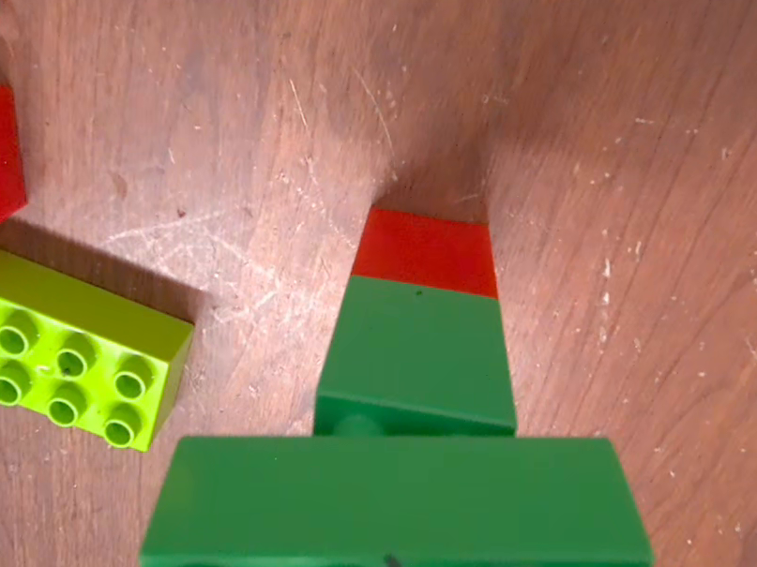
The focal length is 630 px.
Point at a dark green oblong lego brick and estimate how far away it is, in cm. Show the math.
Location: (419, 365)
Opposite edges: (327, 355), (506, 357)
Apparent size = √((506 − 327)² + (357 − 355)²) = 179 px
True size ≈ 3.1 cm
Depth = focal length × true size ÷ apparent size = 630 × 3.1 ÷ 179 = 10.9 cm
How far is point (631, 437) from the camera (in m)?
0.191
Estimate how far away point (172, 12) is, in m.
0.152
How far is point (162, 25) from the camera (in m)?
0.153
